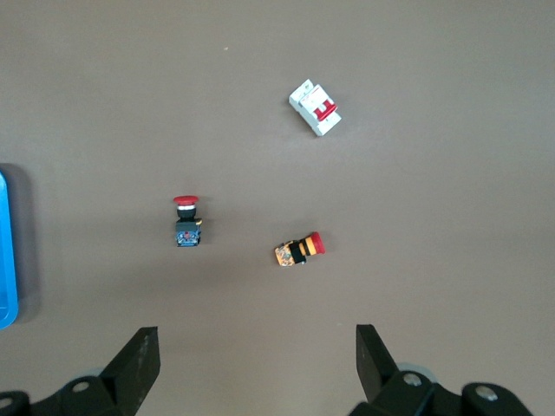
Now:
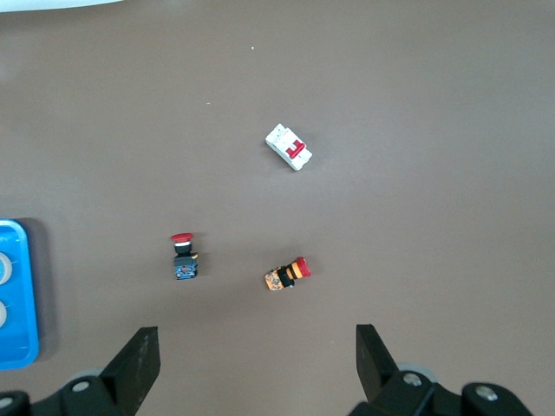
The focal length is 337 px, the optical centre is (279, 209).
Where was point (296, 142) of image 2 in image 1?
[326, 102]
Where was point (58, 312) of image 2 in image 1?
[41, 272]
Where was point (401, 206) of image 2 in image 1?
[429, 186]
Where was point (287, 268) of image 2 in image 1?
[300, 243]
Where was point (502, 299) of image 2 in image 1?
[520, 292]
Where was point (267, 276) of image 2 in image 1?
[277, 250]
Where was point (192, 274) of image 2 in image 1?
[195, 241]
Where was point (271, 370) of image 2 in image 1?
[273, 349]
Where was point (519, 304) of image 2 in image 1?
[536, 299]
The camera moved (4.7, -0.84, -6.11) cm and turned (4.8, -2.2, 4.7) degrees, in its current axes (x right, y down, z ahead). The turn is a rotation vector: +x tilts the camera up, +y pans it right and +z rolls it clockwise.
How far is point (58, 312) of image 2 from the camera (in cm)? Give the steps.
Same point in image 1: (41, 272)
Lens distortion: small
Without the rotation = (41, 272) rotated by (-4.8, 2.2, -4.7) degrees = (62, 319)
Parallax in y = 319 - 312 = 7 px, too small to triangulate
Estimated depth ~ 61.1 cm
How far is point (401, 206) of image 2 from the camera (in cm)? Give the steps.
Same point in image 1: (429, 186)
Lens distortion: small
Without the rotation = (429, 186) rotated by (-4.8, 2.2, -4.7) degrees = (443, 201)
Parallax in x = 443 - 401 = 42 px
Pixels from centre = 443 - 279 = 164 px
Depth = (focal length * move right - pixels from centre * move ahead) / parallax = (337 * 4.7 - 164 * (-6.11)) / 42 = (1583.9 - (-1002.04)) / 42 = 2585.94 / 42 = 61.6 cm
